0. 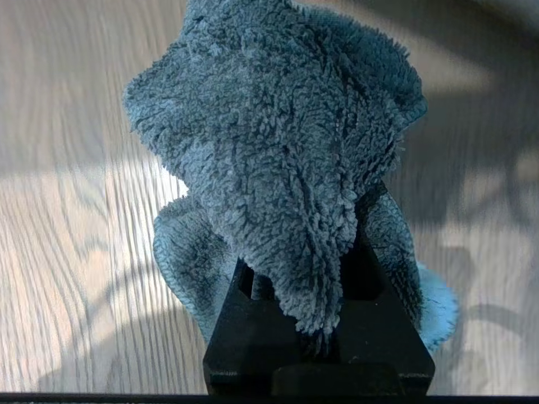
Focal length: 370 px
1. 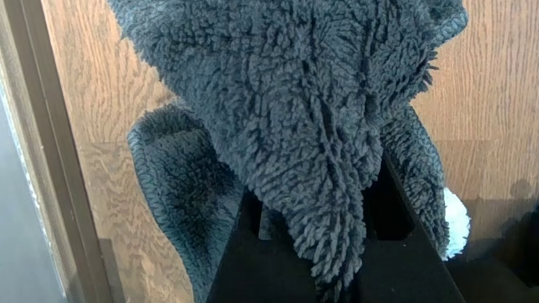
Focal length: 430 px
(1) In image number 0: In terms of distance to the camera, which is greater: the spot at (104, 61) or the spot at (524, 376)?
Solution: The spot at (104, 61).
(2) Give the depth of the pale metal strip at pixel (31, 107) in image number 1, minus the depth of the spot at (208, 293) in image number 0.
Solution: 31.4 cm.
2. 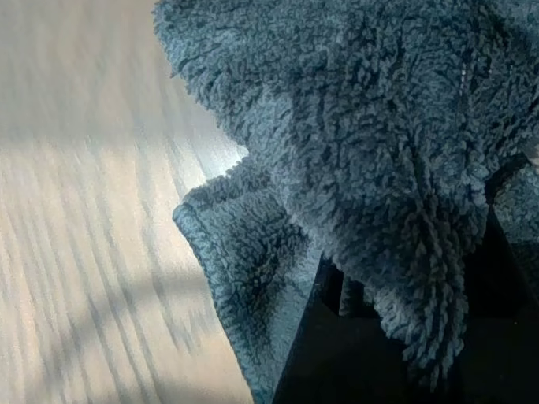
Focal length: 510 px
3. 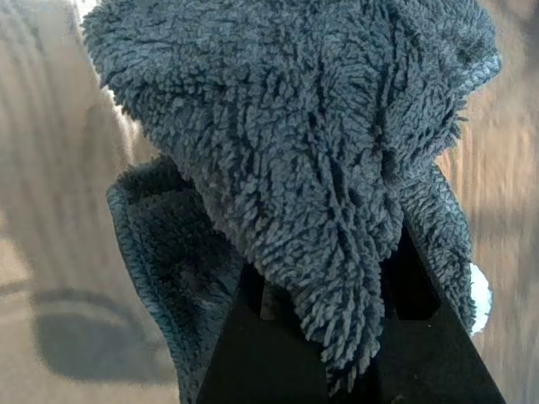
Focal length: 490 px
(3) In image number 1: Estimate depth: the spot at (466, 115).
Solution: About 49.3 cm.
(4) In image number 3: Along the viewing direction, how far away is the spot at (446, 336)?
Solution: About 7.9 cm.
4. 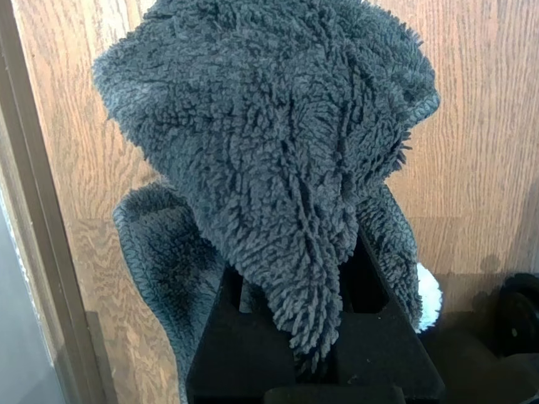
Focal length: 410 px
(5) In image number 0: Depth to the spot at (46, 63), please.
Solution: About 25.3 cm.
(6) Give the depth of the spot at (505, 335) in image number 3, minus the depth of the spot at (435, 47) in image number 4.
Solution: -11.8 cm.
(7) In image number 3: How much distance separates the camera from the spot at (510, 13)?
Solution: About 23.9 cm.
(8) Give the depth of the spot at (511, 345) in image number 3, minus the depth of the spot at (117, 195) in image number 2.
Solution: 14.6 cm.
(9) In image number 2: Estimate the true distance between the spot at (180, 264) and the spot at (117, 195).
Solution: About 3.0 cm.
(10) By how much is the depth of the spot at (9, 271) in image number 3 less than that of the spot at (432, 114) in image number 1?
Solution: 24.9 cm.
